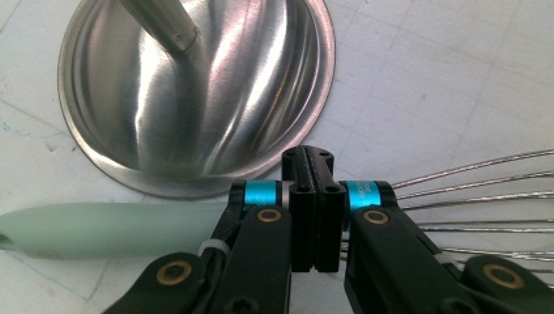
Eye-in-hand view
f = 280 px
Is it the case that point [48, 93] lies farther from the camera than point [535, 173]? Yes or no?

yes

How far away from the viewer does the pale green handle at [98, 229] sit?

13.2 centimeters

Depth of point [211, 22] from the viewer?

14.3 centimeters

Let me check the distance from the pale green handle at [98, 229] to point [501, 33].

21.6 centimeters

